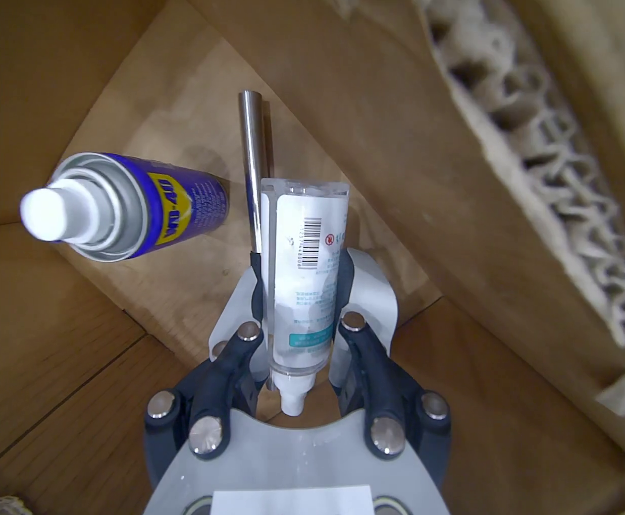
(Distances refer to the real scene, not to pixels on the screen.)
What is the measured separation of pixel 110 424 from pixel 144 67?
0.247 meters

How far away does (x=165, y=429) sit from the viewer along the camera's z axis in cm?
6.2

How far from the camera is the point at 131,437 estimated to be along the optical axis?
0.515ft

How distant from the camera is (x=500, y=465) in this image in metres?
0.094

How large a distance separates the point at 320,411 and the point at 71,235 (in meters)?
0.200

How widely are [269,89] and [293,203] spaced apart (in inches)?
4.79

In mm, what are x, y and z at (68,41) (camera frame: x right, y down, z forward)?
(-132, -118, 113)

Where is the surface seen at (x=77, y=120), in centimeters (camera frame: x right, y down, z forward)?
(-16.4, -9.5, 15.7)

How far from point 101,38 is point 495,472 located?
0.295 m

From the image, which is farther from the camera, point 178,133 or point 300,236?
point 178,133

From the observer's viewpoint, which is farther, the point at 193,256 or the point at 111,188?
the point at 193,256

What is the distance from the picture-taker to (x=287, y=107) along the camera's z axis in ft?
0.534

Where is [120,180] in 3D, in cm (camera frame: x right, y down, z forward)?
(-7.1, -2.8, 8.6)

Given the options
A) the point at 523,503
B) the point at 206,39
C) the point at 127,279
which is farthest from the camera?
the point at 127,279

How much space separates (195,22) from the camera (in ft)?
0.496

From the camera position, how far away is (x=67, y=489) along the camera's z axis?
0.114m

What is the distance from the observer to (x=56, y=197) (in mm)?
70

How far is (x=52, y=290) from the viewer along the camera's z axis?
17.6 centimetres

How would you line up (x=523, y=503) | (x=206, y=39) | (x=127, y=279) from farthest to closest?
(x=127, y=279), (x=206, y=39), (x=523, y=503)

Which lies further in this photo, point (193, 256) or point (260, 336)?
point (193, 256)

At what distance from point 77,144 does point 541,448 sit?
0.322 m

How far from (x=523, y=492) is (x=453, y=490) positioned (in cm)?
2.8

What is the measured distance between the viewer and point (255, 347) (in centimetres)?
8.5
